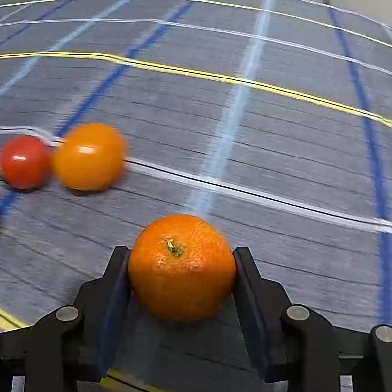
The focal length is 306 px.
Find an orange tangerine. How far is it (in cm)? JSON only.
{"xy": [181, 267], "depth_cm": 9.4}
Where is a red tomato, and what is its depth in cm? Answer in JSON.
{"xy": [25, 161], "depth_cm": 14.5}
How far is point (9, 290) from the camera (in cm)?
12.1
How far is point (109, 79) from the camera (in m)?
0.236
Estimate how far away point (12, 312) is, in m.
0.114
